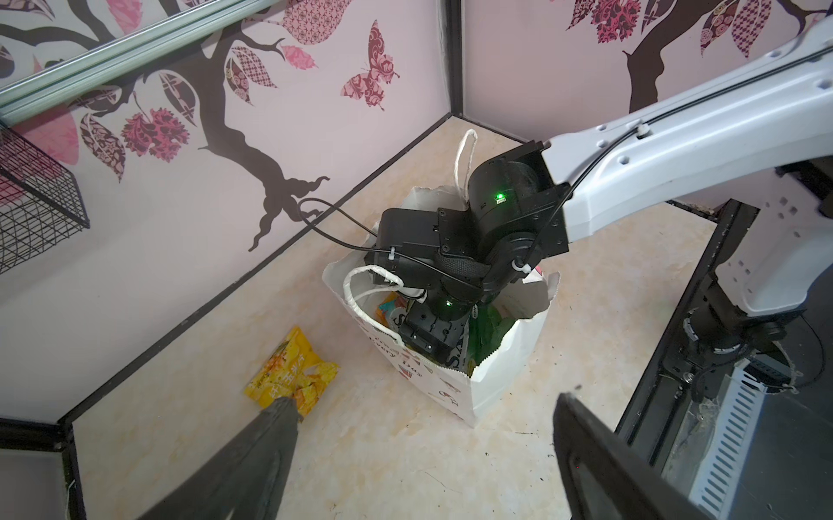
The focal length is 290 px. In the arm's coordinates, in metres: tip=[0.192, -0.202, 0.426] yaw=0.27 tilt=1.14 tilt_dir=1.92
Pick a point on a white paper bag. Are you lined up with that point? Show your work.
White paper bag: at (467, 394)
Going straight down, the gripper lands at: (464, 473)
Error right in the picture ≈ 0.016 m
Error up in the picture ≈ 0.050 m
Picture right, in the arm's axes = (cos(yaw), sin(yaw)) = (cos(0.27), sin(0.27)) = (0.964, 0.267)
Picture up, in the arm's axes = (-sin(yaw), cos(yaw)) = (-0.267, 0.964)
Move = error right × picture right + error up × picture up = 0.016 × (0.964, 0.267) + 0.050 × (-0.267, 0.964) = (0.002, 0.052) m
Goal = tip + move = (0.192, -0.202) + (0.002, 0.052) = (0.194, -0.150) m
Length of the move = √(0.002² + 0.052²) = 0.052 m
Lined up (within 0.02 m)? 0.052 ≥ 0.02, so no
